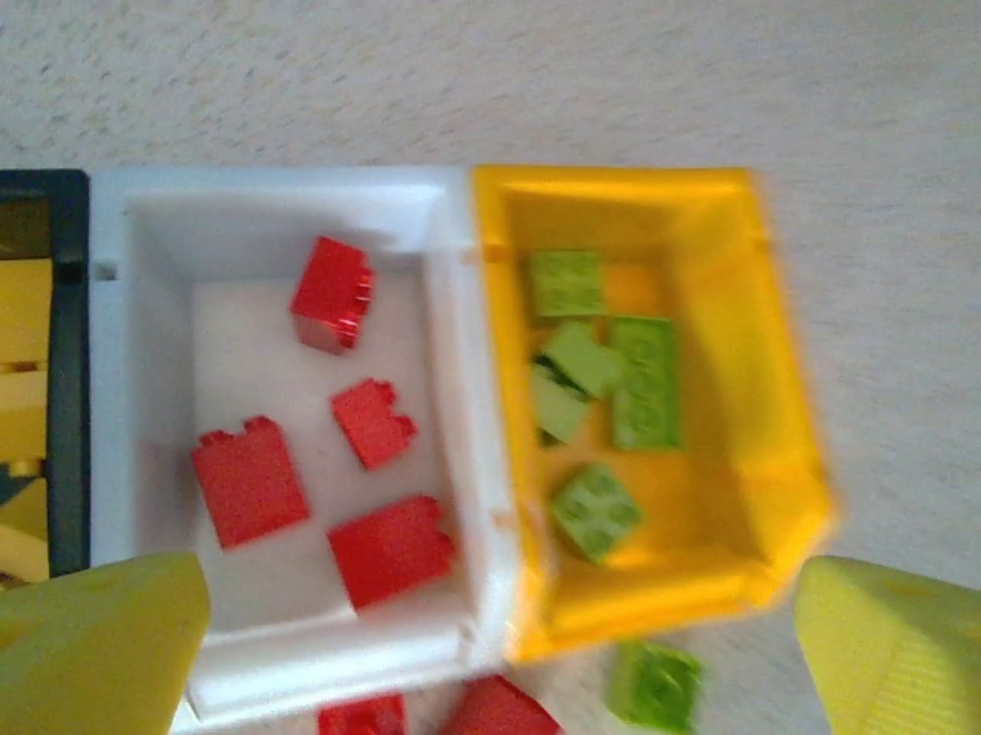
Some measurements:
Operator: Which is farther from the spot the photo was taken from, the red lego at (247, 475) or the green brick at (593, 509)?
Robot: green brick
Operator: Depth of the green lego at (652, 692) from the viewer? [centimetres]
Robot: 24.4
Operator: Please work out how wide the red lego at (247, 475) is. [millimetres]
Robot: 31
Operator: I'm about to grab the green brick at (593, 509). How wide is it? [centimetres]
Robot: 3.3
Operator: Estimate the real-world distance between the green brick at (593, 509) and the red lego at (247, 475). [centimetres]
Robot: 13.9
